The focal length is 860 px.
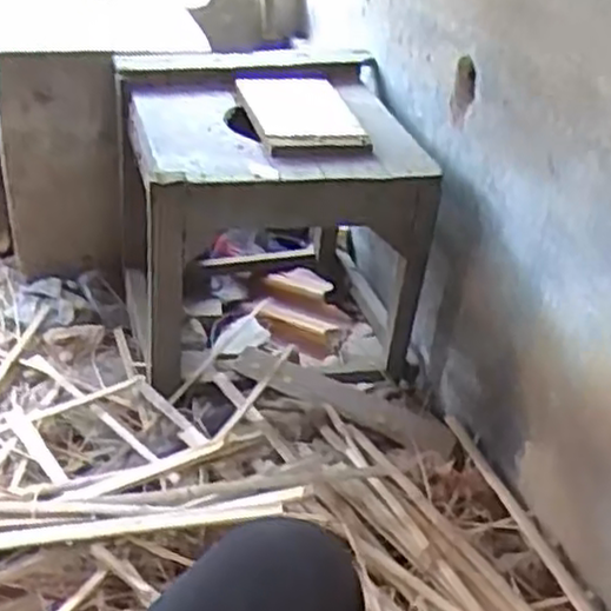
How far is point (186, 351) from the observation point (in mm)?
1530

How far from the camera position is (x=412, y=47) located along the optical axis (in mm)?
1356

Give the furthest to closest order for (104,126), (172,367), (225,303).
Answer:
1. (225,303)
2. (104,126)
3. (172,367)

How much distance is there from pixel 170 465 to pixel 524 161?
643 millimetres

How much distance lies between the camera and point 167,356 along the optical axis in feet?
4.580

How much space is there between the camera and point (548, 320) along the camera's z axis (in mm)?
1166

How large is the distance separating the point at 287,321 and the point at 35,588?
71.6 cm

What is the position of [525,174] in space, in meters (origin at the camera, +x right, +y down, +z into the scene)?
(0.296, -0.176, 1.164)

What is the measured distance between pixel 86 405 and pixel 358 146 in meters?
0.569

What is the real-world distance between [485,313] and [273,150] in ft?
1.328

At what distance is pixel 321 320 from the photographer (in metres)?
1.644

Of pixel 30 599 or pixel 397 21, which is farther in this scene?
pixel 397 21

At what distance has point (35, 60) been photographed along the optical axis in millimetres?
1547

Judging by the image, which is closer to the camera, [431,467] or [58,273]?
[431,467]

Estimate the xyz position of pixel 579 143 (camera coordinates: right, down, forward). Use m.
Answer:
(0.338, -0.200, 1.068)

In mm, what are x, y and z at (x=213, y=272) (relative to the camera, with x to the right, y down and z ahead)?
(-178, -64, 1672)

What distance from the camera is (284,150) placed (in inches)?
51.11

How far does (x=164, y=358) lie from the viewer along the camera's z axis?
4.601 feet

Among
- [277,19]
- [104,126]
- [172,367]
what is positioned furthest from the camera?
[277,19]

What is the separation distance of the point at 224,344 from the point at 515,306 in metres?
0.604

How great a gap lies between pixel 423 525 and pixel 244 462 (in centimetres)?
26.0

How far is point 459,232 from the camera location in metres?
1.286
